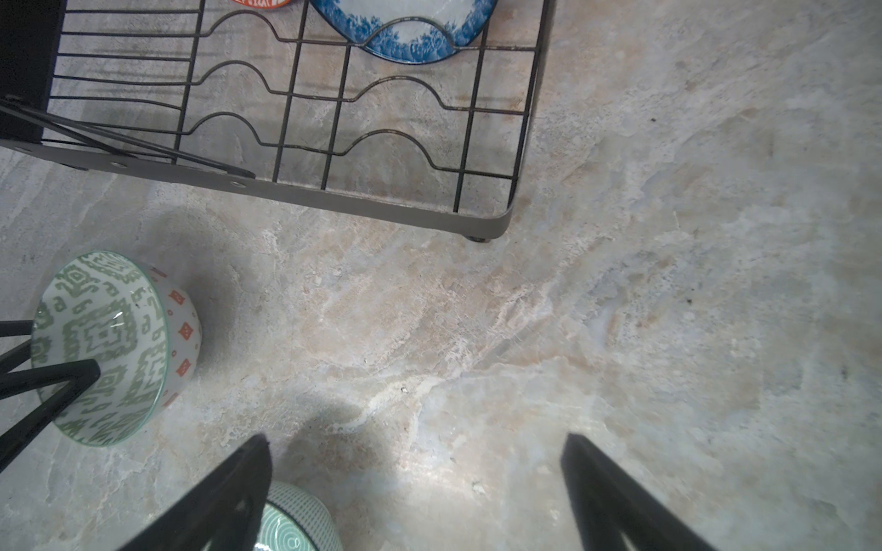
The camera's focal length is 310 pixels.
Q1. Give me the depth of the plain pale green bowl located at (290,524). I need it in cm.
A1. 16.4 centimetres.

Q2. Is the blue-and-white bowl located at (405,42) inside 30 centimetres of the manipulator's finger tips?
A2. Yes.

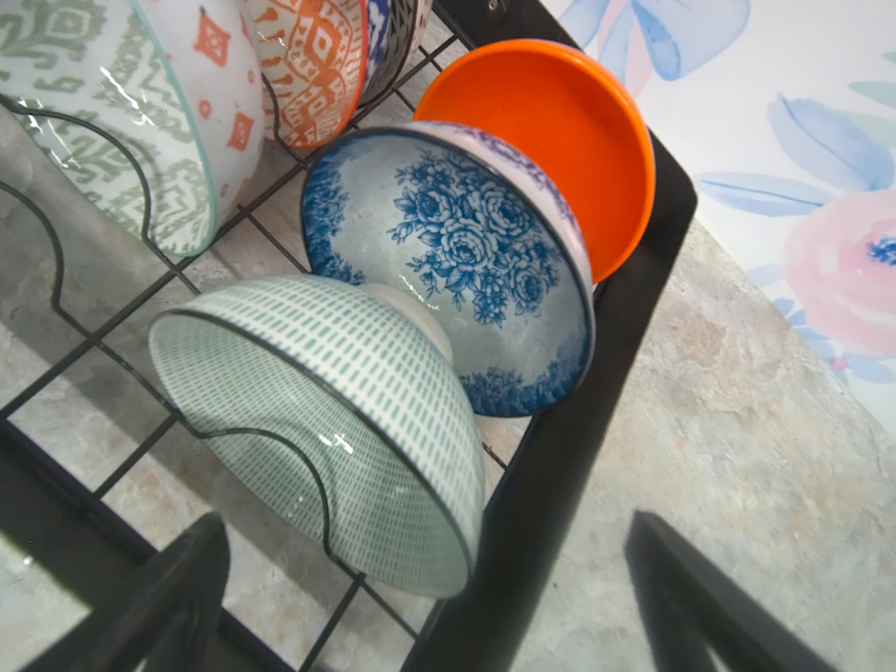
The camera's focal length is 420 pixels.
Q3. Give me the depth of the floral bowl located at (465,258). I need it in cm.
A3. 20.2 centimetres.

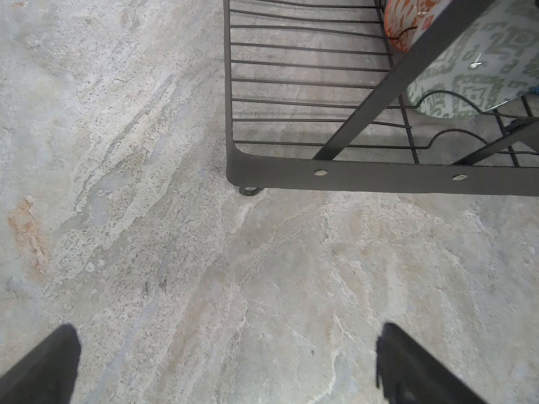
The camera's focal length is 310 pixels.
Q4. Give me the depth of the green-patterned bowl located at (485,72). I need it in cm.
A4. 25.9 centimetres.

